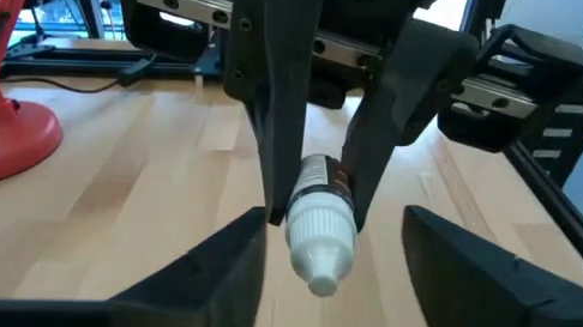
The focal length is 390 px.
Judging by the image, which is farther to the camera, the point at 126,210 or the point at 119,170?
the point at 119,170

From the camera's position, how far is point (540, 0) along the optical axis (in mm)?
2624

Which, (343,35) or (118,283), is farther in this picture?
(118,283)

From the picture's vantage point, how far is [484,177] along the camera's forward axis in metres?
0.432

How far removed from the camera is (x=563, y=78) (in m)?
0.161

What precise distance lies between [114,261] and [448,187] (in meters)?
0.332

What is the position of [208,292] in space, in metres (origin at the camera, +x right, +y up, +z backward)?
(-0.013, -0.021, -0.062)

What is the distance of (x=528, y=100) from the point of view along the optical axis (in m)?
0.166

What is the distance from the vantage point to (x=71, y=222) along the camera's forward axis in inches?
13.94

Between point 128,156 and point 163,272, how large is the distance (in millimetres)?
408

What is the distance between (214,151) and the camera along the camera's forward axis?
45.3 cm

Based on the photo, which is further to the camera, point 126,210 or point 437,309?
point 126,210

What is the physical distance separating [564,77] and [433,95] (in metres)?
0.066

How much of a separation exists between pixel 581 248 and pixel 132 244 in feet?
1.322

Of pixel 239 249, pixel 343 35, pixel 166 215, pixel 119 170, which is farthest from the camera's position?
pixel 119 170

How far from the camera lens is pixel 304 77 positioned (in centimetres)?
12.5

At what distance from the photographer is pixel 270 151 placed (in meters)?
0.119

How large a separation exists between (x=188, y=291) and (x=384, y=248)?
30.4cm

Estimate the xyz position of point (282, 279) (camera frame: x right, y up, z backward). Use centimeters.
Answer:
(-0.7, -9.3, -31.3)

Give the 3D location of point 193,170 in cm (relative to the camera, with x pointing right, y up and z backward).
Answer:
(-10.7, -0.8, -42.4)

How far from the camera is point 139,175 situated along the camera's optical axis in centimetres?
41.3

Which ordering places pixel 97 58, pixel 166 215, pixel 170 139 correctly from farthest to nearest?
pixel 97 58
pixel 170 139
pixel 166 215

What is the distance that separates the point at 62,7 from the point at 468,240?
2.690 metres
